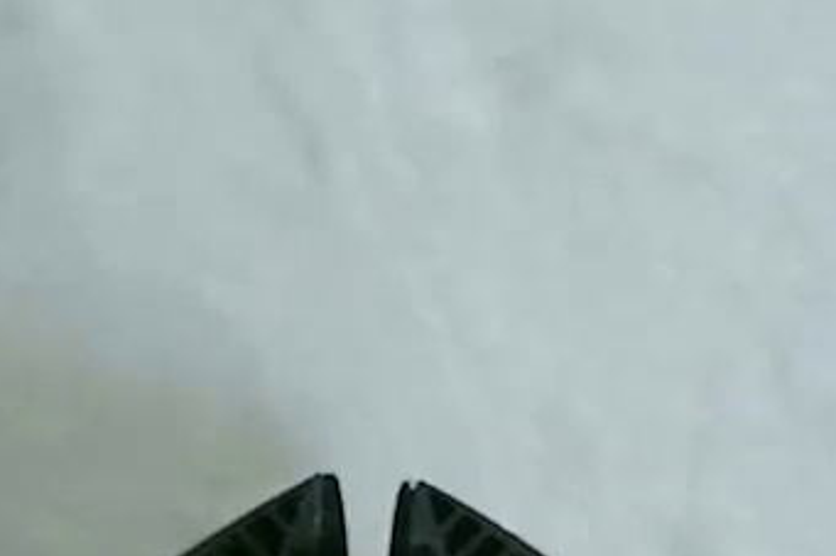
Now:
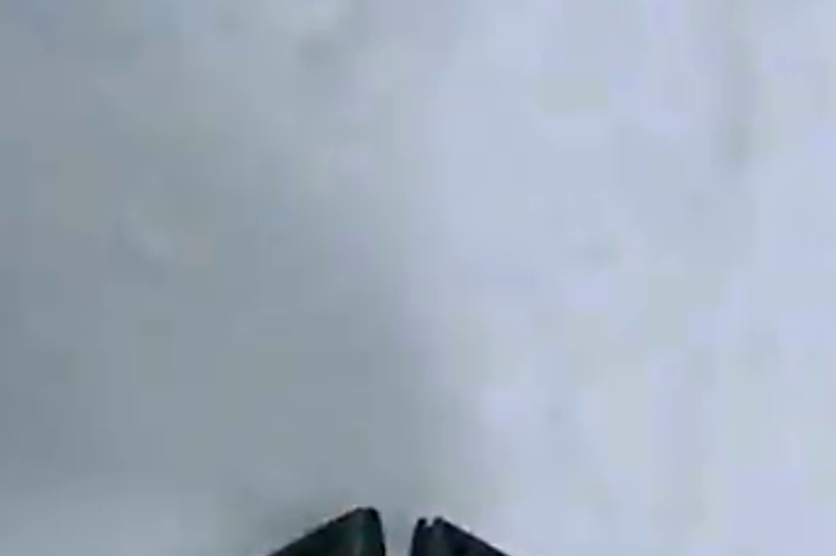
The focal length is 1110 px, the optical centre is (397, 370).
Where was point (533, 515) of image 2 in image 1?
hidden
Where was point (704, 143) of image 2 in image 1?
[297, 163]
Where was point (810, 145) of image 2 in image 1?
[376, 141]
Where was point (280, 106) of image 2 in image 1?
out of view
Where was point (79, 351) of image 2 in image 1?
out of view
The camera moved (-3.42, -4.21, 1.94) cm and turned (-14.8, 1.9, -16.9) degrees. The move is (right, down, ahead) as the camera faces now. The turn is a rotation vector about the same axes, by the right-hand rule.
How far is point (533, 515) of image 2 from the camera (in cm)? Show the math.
In image 1: hidden, so can't triangulate
Depth ≈ 12.6 cm
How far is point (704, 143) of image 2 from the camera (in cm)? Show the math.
In image 1: (297, 163)
Lens distortion: small
Without the rotation = (297, 163) rotated by (14.8, -1.9, 16.9) degrees = (365, -182)
Disparity in x = 365 - 704 = -339 px
Pixels from centre = 365 - 397 = -32 px
Depth = (focal length · move right - pixels from centre · move ahead) / disparity = (1110 · (-3.42) - (-32) · 1.94) / (-339) = (-3796.2 - (-62.08)) / (-339) = -3734.12 / (-339) = 11.0 cm
